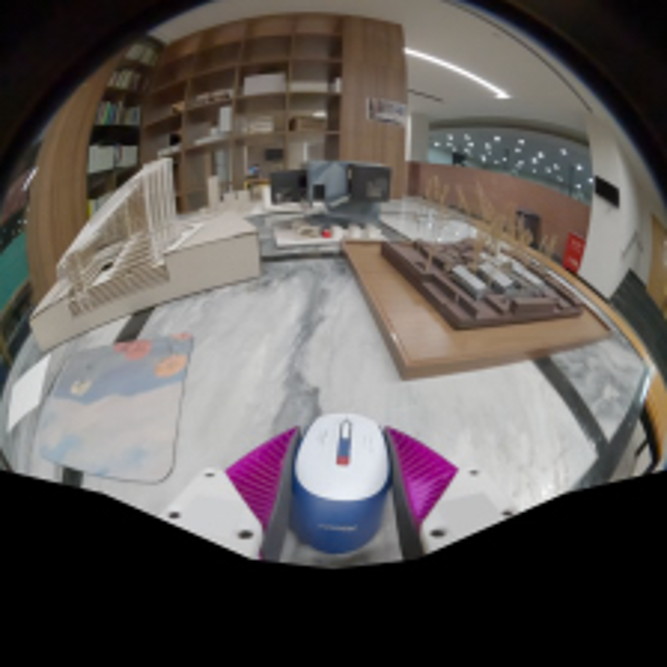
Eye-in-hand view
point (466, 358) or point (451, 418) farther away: point (466, 358)
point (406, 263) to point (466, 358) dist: 22 cm
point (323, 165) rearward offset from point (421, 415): 33 cm
